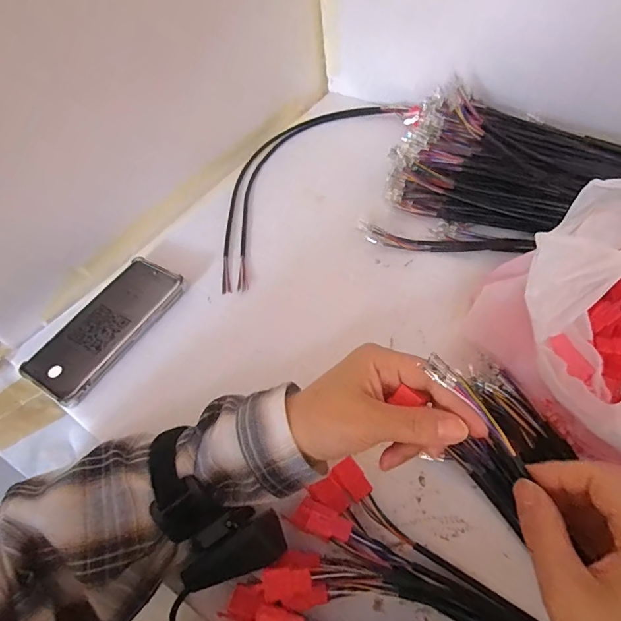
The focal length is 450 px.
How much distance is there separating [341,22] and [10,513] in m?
0.65

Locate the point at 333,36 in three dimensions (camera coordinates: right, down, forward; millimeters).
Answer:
(33, -381, 621)

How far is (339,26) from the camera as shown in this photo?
0.61 metres

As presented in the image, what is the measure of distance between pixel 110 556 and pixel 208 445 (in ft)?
0.29

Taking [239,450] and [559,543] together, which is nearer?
[559,543]

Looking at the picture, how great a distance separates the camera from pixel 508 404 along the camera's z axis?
36.0cm

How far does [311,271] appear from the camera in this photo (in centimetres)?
48.1

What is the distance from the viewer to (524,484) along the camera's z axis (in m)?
0.24

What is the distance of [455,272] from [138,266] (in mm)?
339

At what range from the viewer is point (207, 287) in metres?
0.47

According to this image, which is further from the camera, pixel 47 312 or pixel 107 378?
pixel 47 312

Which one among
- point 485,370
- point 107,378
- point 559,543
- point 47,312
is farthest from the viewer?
point 47,312

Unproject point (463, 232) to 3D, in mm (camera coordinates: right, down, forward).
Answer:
(166, -85, 483)

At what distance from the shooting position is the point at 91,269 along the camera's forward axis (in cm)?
48.0

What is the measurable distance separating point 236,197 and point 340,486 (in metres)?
0.37

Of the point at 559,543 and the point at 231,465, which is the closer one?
the point at 559,543

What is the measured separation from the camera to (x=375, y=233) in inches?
19.13

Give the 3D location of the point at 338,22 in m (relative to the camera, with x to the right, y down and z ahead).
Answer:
(0.038, -0.391, 0.606)

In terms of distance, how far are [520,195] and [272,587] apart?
0.42m

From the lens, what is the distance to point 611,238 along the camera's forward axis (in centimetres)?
30.1

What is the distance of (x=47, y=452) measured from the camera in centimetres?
40.1

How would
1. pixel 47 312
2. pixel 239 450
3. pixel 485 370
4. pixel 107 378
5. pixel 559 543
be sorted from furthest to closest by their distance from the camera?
pixel 47 312 → pixel 107 378 → pixel 485 370 → pixel 239 450 → pixel 559 543

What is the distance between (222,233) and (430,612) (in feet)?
1.34
